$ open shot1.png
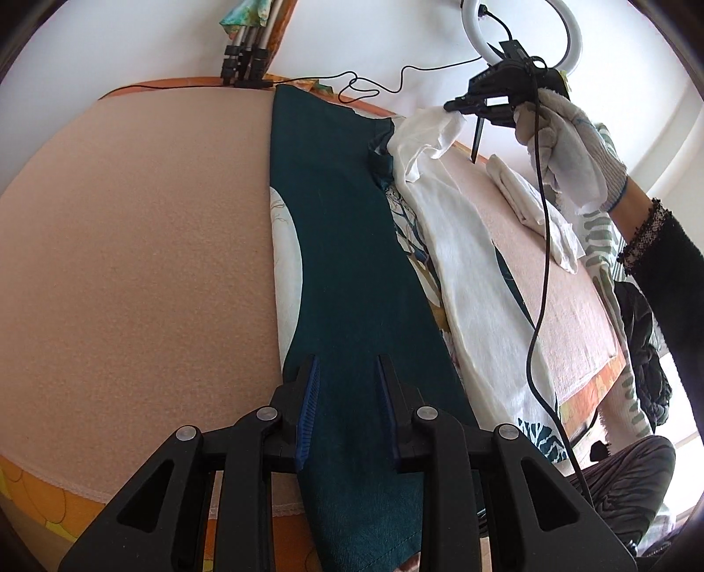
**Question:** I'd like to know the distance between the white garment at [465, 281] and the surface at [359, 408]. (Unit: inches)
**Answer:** They're about 6.0 in apart.

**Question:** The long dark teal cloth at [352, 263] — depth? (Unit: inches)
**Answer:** That's 7.2 in.

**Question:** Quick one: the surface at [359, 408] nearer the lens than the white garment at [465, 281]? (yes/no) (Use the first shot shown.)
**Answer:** Yes.

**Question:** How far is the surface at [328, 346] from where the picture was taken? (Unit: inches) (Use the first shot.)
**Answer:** It's about 5.7 in away.

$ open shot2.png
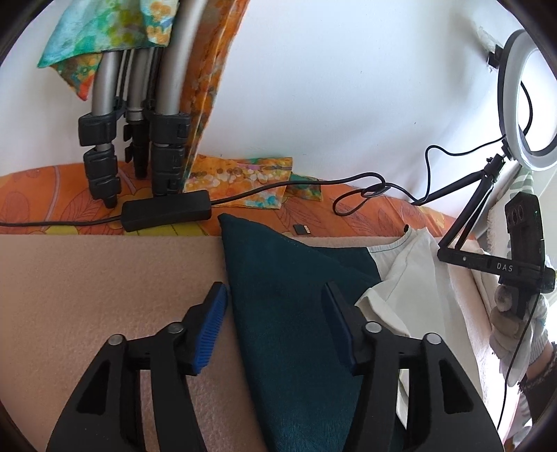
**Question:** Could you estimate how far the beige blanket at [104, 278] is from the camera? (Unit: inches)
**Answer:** Depth: 3.9 in.

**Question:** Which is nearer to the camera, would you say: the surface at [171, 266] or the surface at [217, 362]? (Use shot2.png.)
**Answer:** Pretty sure it's the surface at [217, 362].

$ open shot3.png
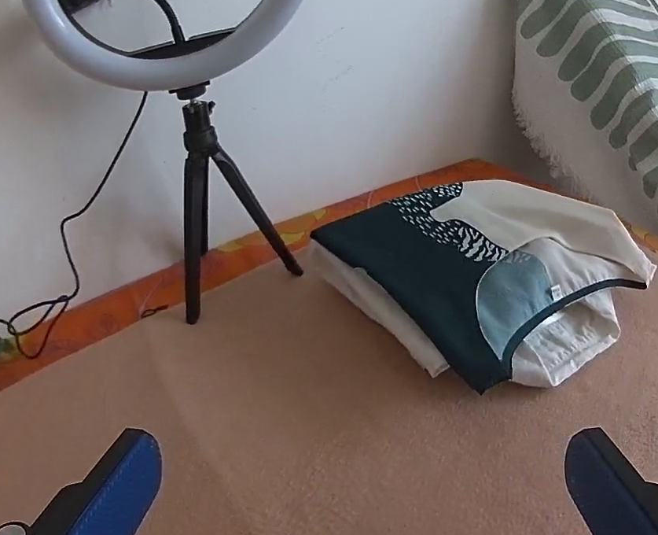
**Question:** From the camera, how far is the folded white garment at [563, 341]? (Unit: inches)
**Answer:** Around 14.7 in.

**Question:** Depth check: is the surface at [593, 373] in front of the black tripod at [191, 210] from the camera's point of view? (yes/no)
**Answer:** Yes.

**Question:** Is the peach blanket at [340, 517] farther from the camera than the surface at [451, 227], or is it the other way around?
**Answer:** The surface at [451, 227] is more distant.

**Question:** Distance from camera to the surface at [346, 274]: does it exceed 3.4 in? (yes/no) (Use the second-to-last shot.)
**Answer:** Yes.

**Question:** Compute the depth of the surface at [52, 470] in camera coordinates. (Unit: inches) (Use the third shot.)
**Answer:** Maybe 12.6 in.

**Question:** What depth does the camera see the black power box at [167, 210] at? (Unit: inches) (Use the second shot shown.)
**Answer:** Around 5.5 in.

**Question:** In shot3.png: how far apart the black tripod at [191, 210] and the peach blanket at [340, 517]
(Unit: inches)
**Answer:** The distance is about 11.8 in.

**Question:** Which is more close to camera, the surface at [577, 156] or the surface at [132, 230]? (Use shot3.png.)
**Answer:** Going with the surface at [132, 230].

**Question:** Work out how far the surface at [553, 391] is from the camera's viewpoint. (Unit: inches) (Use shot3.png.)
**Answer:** Estimated at 13.5 in.

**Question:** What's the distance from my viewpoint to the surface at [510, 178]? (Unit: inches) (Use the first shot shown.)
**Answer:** Close to 16.5 in.

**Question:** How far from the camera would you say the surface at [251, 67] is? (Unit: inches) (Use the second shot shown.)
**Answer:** I'd estimate 5.4 in.

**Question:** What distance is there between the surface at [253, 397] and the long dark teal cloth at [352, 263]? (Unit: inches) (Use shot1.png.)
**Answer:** Estimated: 4.2 in.

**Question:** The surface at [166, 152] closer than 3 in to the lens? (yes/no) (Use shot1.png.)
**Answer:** No.

